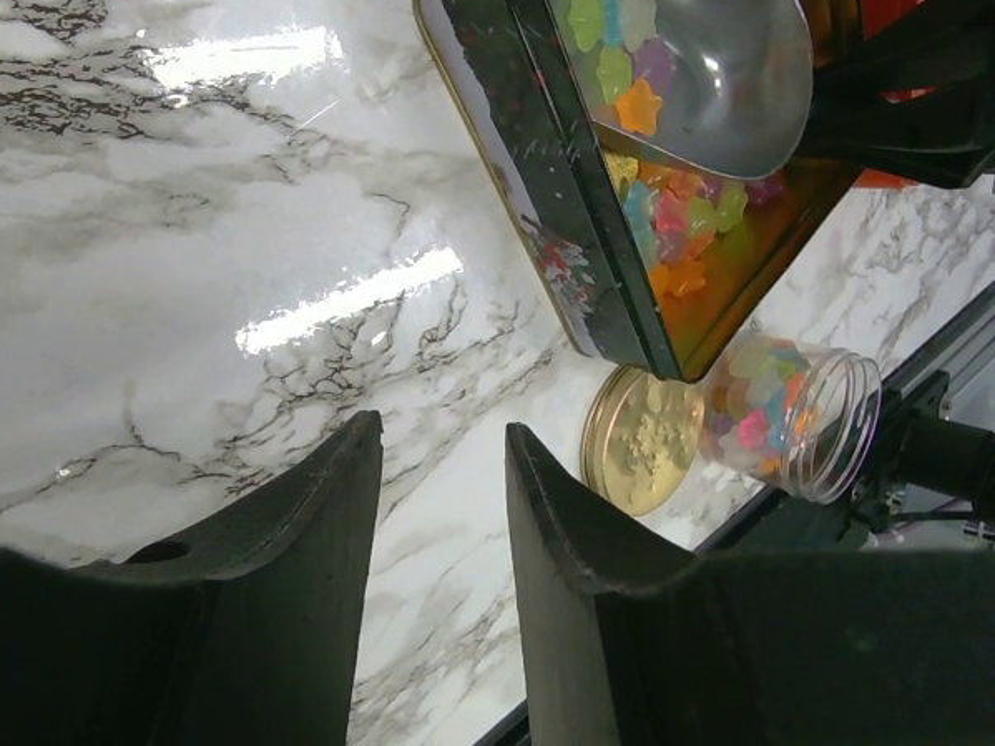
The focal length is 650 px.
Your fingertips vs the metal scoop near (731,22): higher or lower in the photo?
lower

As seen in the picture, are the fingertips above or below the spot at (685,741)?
above

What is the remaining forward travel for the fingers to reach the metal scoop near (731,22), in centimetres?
18.3 cm

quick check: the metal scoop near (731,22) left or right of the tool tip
right

